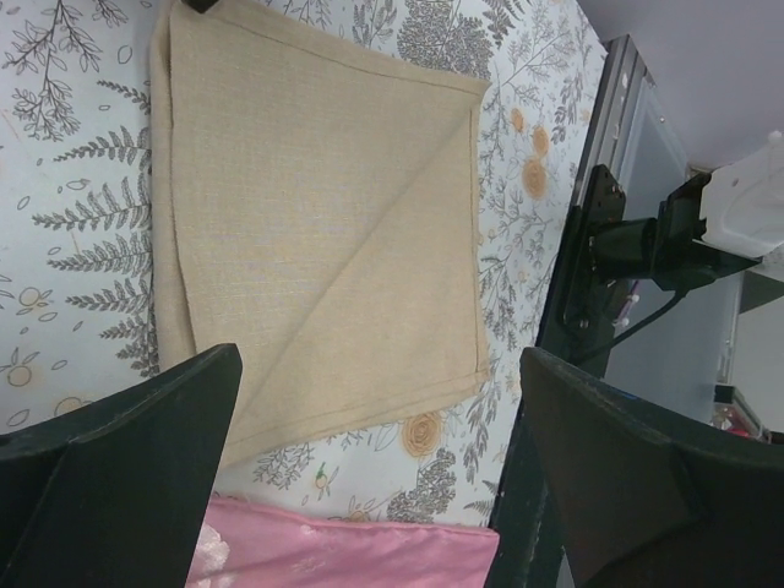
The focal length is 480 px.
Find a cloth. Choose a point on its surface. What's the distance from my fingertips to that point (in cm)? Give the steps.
Where the fingertips would meet: at (377, 356), depth ≈ 14.9 cm
Cloth: at (306, 190), depth ≈ 29.4 cm
Forward = object depth - fingertip depth = 29.4 - 14.9 = 14.5 cm
Right of the fingertips ≈ -4.5 cm
Down from the fingertips ≈ -8.4 cm
Distance = √(forward² + right² + down²) = √(14.5² + (-4.5)² + (-8.4)²) = 17.4 cm
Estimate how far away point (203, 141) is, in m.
0.26
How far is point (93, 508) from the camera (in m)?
0.08
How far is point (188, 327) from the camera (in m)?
0.25
